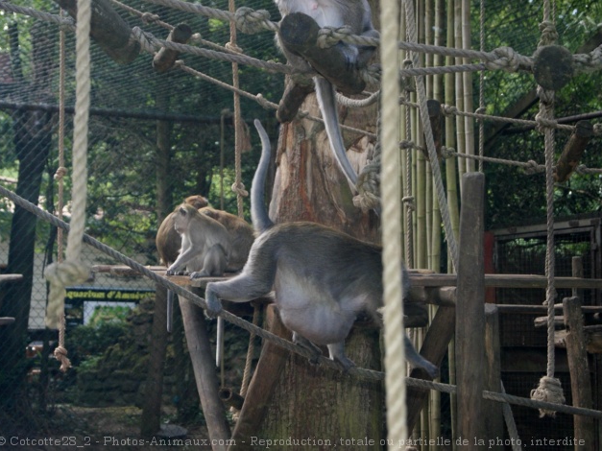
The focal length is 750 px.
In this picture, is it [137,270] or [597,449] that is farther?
[597,449]

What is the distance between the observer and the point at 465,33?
4.41 metres

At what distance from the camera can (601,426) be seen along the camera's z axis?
17.4 feet

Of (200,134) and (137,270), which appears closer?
(137,270)

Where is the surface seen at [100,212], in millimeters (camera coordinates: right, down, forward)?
(-2045, -132, 7639)

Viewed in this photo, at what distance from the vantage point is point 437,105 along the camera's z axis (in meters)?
3.48

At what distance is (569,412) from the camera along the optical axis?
9.98 feet

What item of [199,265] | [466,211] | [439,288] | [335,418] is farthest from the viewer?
[199,265]

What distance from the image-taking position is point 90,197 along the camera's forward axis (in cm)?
751

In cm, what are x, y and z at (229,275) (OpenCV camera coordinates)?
(-48, 34, 508)

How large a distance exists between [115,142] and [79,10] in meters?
6.24

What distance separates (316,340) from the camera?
350 cm

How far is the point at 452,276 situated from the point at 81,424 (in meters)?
4.63

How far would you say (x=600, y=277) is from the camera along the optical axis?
5.74m

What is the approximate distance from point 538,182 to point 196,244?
11.3 ft

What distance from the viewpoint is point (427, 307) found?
4.65 metres

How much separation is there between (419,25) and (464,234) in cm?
291

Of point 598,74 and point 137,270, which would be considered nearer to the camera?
point 137,270

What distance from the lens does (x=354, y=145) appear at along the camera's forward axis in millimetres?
4706

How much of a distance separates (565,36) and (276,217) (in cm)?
326

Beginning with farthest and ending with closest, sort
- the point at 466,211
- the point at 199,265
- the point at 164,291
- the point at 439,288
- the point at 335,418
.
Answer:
the point at 164,291, the point at 199,265, the point at 335,418, the point at 439,288, the point at 466,211

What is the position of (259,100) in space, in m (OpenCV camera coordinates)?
(-0.24, -0.71, 4.27)

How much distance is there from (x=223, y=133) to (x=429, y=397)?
124 inches
